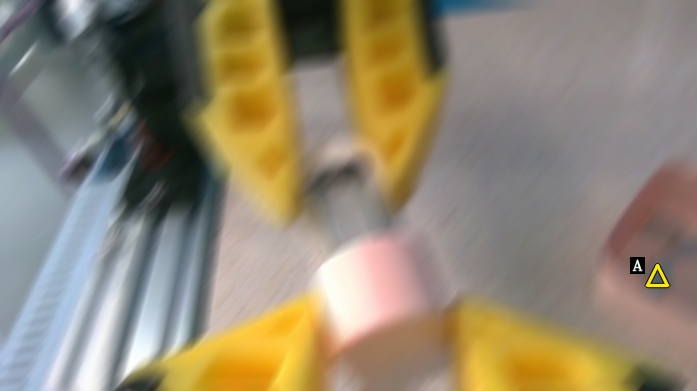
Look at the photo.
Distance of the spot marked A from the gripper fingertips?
The gap is 0.300 m.

